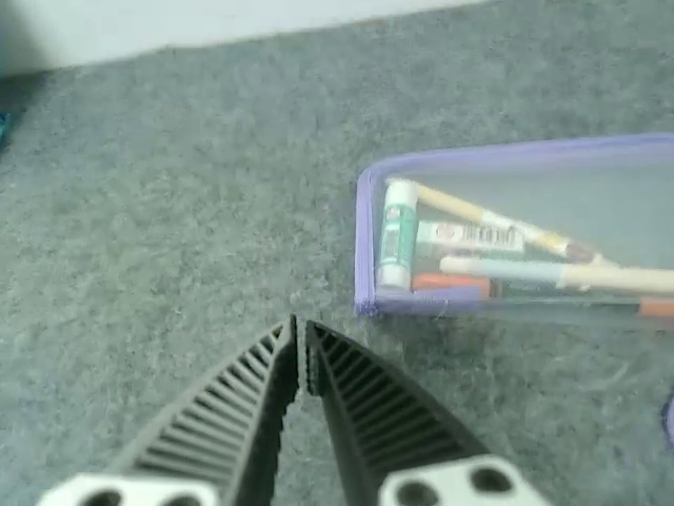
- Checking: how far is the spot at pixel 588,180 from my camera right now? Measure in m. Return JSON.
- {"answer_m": 0.310}
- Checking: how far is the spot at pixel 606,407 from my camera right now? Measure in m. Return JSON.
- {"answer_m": 0.225}
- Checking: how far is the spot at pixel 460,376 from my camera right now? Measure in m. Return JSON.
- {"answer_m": 0.240}
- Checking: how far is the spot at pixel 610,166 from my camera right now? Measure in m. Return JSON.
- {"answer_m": 0.317}
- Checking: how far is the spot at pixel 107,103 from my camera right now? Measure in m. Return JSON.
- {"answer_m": 0.407}
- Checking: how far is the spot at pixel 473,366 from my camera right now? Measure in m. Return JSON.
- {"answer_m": 0.242}
